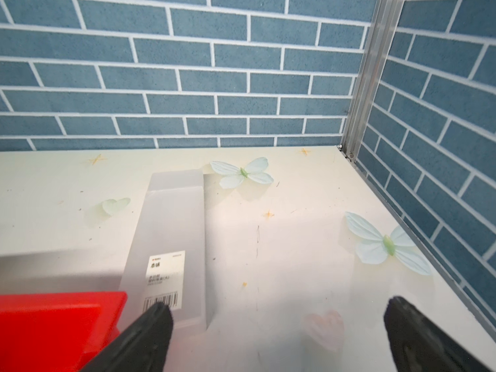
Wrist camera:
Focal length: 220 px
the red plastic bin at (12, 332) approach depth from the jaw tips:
2.3 centimetres
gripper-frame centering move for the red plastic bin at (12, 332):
left by 16.8 centimetres, down by 5.7 centimetres
